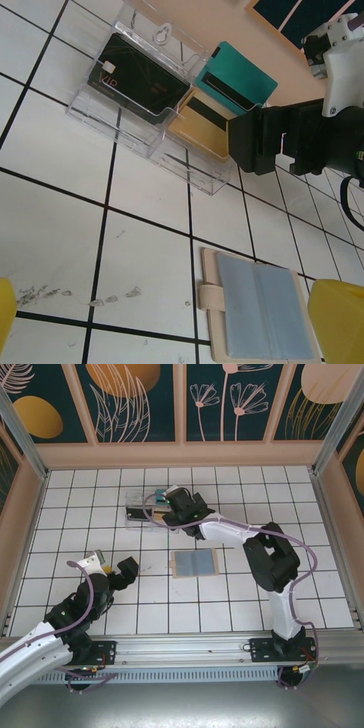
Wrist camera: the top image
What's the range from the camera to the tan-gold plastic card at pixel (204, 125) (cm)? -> 33.5cm, roughly.
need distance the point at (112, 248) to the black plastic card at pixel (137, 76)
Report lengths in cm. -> Looks like 16.9cm.
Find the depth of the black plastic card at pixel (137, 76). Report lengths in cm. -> Looks like 29.7cm.
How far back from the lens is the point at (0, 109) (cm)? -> Its depth is about 24.6cm.
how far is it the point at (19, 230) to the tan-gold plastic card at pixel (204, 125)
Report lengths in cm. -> The distance is about 21.5cm.
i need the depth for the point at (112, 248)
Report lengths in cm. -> About 25.0cm from the camera.
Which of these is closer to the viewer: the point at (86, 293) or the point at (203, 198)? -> That would be the point at (86, 293).
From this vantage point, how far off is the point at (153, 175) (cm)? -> Around 32.8cm.
